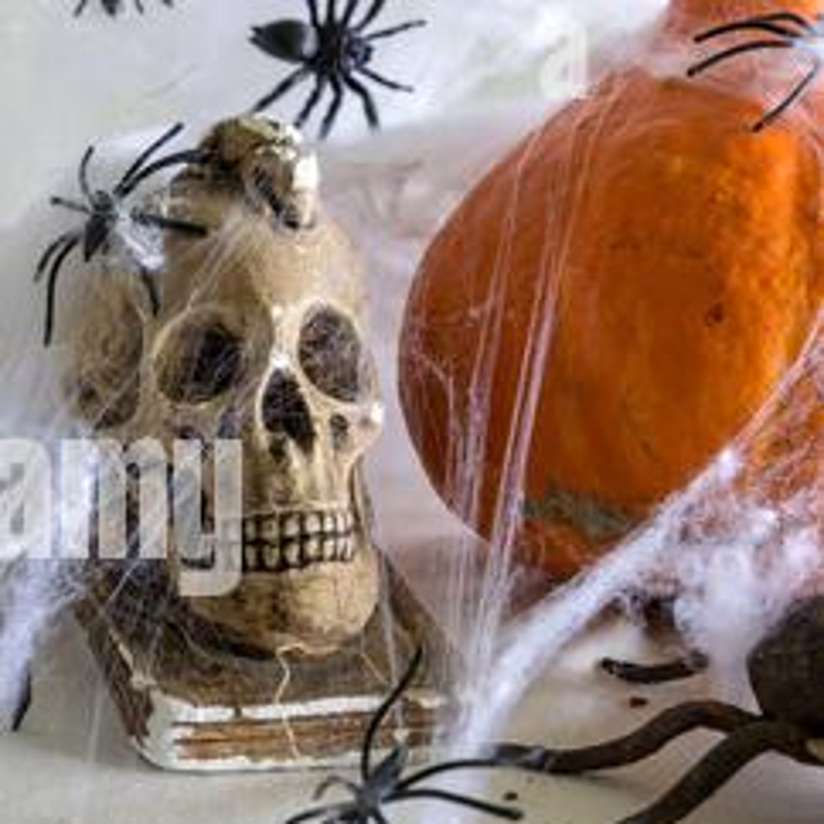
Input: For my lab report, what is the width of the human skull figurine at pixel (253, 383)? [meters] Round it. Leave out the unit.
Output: 0.05
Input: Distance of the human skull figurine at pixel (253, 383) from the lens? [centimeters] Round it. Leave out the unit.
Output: 52
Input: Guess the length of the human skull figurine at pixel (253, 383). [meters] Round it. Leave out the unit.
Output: 0.09
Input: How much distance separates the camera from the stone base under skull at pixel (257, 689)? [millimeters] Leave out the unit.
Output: 527
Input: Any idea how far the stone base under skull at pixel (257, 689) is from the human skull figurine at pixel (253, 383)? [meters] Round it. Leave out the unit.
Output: 0.05
